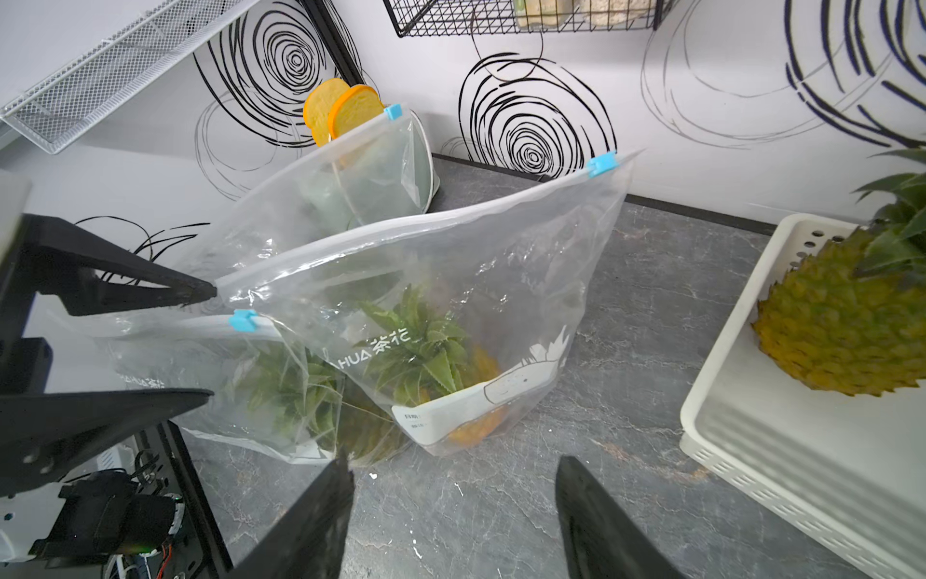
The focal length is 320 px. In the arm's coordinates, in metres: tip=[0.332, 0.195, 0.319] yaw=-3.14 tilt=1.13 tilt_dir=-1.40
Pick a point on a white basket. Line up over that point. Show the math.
White basket: at (824, 455)
Going straight down, the gripper lands at: (555, 527)
Offset right in the picture: about 0.244 m
Offset up in the picture: about 0.050 m
Picture right, in the arm's axes = (cos(yaw), sin(yaw)) = (cos(-3.14), sin(-3.14)) = (-1.000, -0.002)
Picture up, in the arm's axes = (-sin(yaw), cos(yaw)) = (0.002, -1.000)
Move = offset right * picture right + offset up * picture up = 0.244 * (-1.000, -0.002) + 0.050 * (0.002, -1.000) = (-0.244, -0.050) m
Target = tip + move = (0.332, 0.195) + (-0.244, -0.050) = (0.088, 0.145) m
Length of the move = sqrt((-0.244)^2 + (-0.050)^2) = 0.249 m
Lined up before the move (within 0.02 m)? 0.249 >= 0.02, so no
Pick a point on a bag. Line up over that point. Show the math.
Bag: at (439, 304)
Going straight down, the gripper lands at: (555, 527)
Offset right in the picture: about -0.037 m
Offset up in the picture: about 0.106 m
Picture right, in the arm's axes = (cos(yaw), sin(yaw)) = (cos(-3.14), sin(-3.14)) = (-1.000, -0.002)
Picture up, in the arm's axes = (-sin(yaw), cos(yaw)) = (0.002, -1.000)
Move = offset right * picture right + offset up * picture up = -0.037 * (-1.000, -0.002) + 0.106 * (0.002, -1.000) = (0.037, -0.106) m
Target = tip + move = (0.332, 0.195) + (0.037, -0.106) = (0.369, 0.089) m
Length of the move = sqrt(0.037^2 + (-0.106)^2) = 0.112 m
Lined up before the move (within 0.02 m)? 0.112 >= 0.02, so no
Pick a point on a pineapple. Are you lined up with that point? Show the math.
Pineapple: at (834, 294)
Going straight down, the gripper lands at: (555, 527)
Offset right in the picture: about 0.245 m
Offset up in the picture: about 0.134 m
Picture right, in the arm's axes = (cos(yaw), sin(yaw)) = (cos(-3.14), sin(-3.14)) = (-1.000, -0.002)
Picture up, in the arm's axes = (-sin(yaw), cos(yaw)) = (0.002, -1.000)
Move = offset right * picture right + offset up * picture up = 0.245 * (-1.000, -0.002) + 0.134 * (0.002, -1.000) = (-0.245, -0.134) m
Target = tip + move = (0.332, 0.195) + (-0.245, -0.134) = (0.087, 0.061) m
Length of the move = sqrt((-0.245)^2 + (-0.134)^2) = 0.279 m
Lined up (within 0.02 m)? 0.279 >= 0.02, so no
